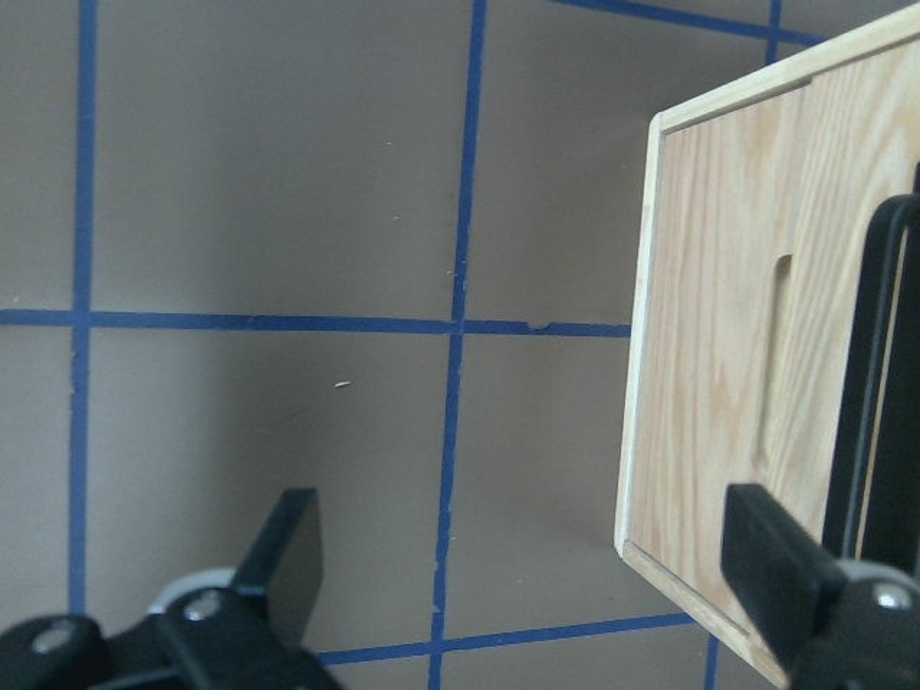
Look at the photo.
The lateral shift required before the jaws line up with the long black metal bar handle at x=873, y=496 is 5.8 in right.
Only counting the approach direction, the long black metal bar handle at x=873, y=496 is forward of the fingertip plane by 4.1 in.
